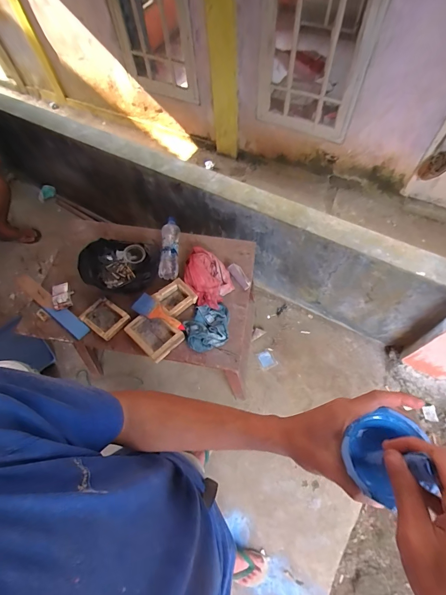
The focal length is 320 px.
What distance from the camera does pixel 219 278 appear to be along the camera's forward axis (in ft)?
3.420

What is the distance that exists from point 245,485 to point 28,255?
1.582m

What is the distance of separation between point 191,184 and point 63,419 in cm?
112.3

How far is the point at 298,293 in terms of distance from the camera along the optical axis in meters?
1.516

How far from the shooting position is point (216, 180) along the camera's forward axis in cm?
127.5

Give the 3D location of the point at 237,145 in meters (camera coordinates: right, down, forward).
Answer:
(0.121, -1.285, 2.671)

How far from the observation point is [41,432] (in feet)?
0.921

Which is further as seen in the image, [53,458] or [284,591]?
[284,591]

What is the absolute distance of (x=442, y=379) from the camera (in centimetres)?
132.5

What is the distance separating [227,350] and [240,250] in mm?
374

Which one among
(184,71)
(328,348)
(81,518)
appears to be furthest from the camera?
(184,71)

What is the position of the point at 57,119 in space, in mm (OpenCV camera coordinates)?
(-729, -785, 1388)

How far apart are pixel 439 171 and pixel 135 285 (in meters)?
2.199

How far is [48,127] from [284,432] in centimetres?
160.6

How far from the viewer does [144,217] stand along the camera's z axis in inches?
65.05

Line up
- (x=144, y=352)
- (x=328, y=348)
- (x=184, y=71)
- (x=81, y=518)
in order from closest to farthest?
(x=81, y=518), (x=144, y=352), (x=328, y=348), (x=184, y=71)

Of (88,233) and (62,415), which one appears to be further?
(88,233)

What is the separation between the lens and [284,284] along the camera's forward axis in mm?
1535

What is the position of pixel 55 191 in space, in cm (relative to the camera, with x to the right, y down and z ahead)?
(-98.3, -62.3, 185.4)

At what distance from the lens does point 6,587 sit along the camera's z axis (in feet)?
0.618

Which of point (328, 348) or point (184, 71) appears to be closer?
point (328, 348)

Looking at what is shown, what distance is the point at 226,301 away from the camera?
1.039 metres

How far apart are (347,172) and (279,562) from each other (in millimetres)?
2489
